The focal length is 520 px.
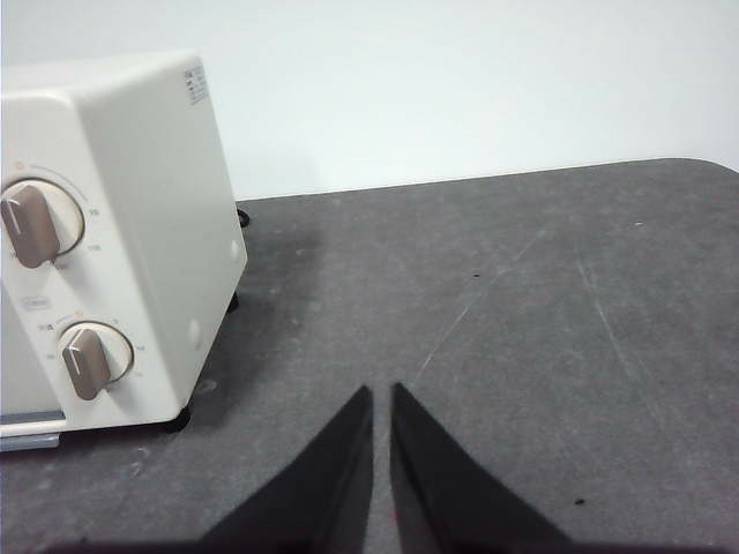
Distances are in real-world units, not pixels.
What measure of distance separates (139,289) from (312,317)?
19.2cm

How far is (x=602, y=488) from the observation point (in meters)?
0.266

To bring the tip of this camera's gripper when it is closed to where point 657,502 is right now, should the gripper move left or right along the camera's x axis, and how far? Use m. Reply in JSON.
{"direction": "right", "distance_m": 0.136}

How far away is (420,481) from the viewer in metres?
0.079

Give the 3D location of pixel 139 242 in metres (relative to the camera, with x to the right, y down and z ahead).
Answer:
(-0.118, -0.016, 0.258)

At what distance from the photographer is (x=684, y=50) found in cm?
66.5

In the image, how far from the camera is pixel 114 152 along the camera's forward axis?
9.56 inches

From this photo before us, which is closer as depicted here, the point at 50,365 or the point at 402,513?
the point at 402,513

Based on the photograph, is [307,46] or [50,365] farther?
[307,46]

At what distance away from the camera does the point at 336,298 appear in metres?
0.462

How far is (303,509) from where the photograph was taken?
0.237 feet

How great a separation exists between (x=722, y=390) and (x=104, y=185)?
363 millimetres

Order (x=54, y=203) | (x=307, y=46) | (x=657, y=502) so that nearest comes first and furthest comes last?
1. (x=54, y=203)
2. (x=657, y=502)
3. (x=307, y=46)

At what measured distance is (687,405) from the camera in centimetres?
31.3

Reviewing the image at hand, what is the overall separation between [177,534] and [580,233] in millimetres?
452

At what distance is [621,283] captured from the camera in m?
0.447

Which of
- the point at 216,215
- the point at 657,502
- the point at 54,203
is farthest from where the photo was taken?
the point at 216,215

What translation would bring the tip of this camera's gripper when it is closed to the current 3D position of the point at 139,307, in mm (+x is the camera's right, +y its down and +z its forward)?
(-120, -14, 137)

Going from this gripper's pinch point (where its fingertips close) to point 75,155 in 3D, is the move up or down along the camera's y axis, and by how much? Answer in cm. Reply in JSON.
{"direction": "up", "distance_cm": 8.1}

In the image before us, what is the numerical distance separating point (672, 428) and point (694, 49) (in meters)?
0.577

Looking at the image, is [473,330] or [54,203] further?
[473,330]

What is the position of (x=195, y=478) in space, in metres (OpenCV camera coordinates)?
(-0.102, 0.114, 0.292)

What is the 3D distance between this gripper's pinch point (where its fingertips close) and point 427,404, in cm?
21.6

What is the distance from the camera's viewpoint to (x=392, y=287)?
0.472m

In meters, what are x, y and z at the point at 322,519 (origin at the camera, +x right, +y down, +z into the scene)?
(-0.007, 0.033, 0.070)

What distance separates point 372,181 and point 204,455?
0.495m

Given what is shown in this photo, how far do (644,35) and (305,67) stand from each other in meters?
0.428
